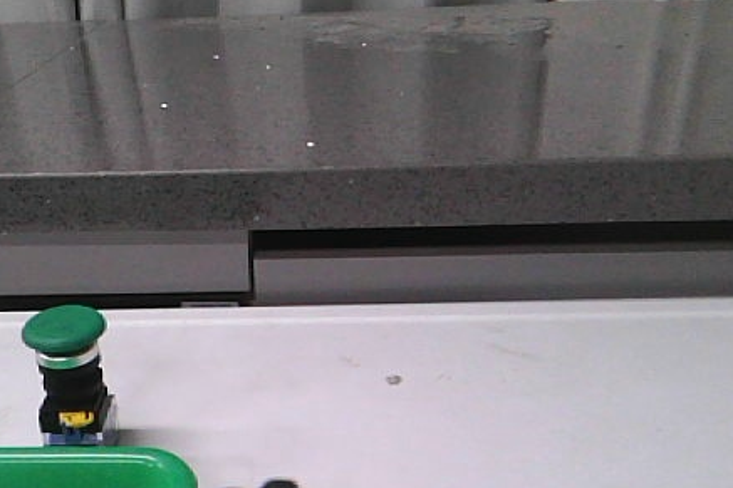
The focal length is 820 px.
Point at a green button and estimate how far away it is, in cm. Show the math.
Pixel: (64, 329)
Edges: (22, 330), (104, 330)
Size in pixels = 104 - 22 = 82 px
Physical size ≈ 3.7 cm
Distance = focal length × physical size / size in pixels = 820 × 3.7 / 82 = 37.0 cm
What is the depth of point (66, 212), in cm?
51.7
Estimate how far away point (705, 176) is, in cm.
48.3
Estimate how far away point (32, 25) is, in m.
0.977
